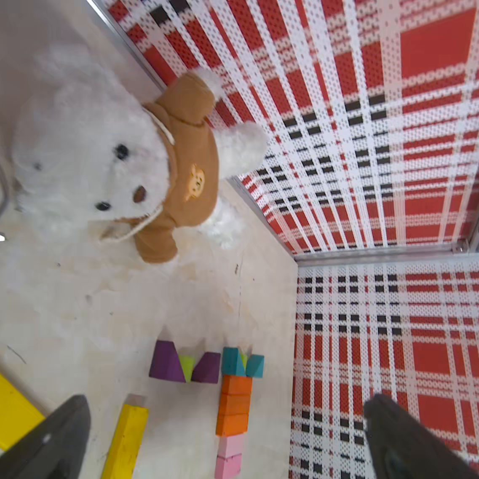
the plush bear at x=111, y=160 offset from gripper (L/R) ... Left: 9 centimeters.
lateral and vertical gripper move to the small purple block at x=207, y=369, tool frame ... Left: 3 centimeters, down: 25 centimeters.
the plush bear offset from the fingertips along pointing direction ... 17 centimeters.
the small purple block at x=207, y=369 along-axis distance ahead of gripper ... 24 centimeters.
